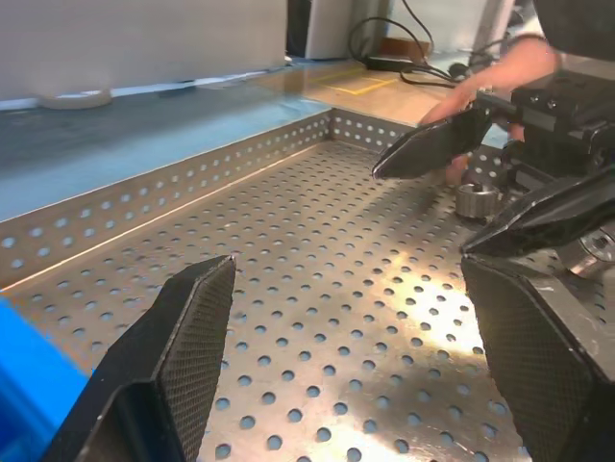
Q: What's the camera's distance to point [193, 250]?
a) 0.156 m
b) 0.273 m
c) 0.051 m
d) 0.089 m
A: b
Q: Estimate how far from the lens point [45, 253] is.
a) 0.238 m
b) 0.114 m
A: a
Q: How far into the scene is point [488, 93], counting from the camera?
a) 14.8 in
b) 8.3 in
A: b
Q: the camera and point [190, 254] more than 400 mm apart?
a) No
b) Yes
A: a
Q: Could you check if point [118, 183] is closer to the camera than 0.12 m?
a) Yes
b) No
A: b
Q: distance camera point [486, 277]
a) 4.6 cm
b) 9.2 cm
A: b
